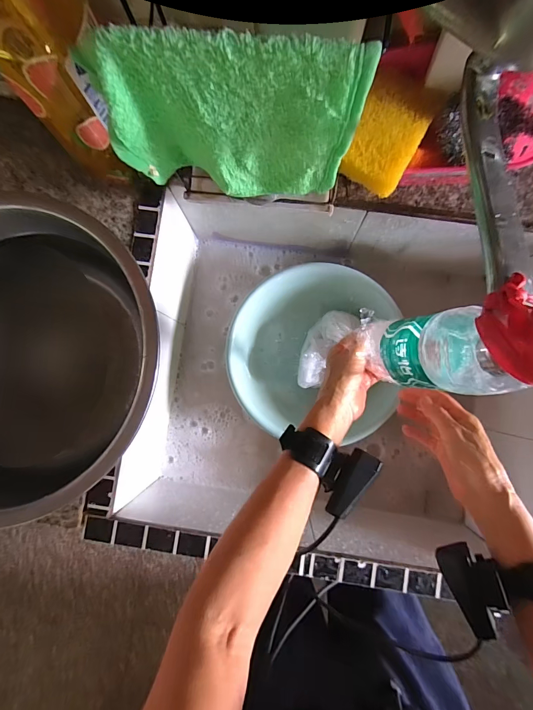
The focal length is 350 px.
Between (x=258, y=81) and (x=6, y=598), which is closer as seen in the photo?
(x=258, y=81)

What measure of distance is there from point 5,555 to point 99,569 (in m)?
0.300

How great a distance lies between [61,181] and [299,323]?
444 mm

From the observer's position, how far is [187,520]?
1.638 ft

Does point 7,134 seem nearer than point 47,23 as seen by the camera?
No

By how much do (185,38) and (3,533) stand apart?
1430 mm

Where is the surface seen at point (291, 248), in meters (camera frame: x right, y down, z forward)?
(0.049, -0.207, 0.678)

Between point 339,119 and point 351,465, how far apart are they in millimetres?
306

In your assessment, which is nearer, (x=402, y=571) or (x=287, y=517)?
(x=287, y=517)

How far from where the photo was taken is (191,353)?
66.4 centimetres

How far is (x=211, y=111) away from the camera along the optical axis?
0.922 feet

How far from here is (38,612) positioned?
110.5cm

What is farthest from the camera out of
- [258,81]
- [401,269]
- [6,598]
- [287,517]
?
[6,598]

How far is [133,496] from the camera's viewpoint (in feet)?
1.809

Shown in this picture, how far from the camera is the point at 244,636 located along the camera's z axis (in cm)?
26.6

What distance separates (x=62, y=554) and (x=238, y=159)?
1.287 meters

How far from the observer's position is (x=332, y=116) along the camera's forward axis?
0.271 metres

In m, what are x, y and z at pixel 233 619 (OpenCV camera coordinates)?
(-0.025, 0.202, 0.266)

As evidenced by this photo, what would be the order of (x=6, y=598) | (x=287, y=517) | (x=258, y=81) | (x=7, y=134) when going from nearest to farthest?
(x=258, y=81) → (x=287, y=517) → (x=7, y=134) → (x=6, y=598)

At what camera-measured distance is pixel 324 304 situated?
647 millimetres

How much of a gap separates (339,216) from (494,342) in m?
0.405

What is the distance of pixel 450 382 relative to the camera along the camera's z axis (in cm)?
22.7

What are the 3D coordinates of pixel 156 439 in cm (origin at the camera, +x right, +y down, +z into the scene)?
(-19.4, 15.0, 61.4)
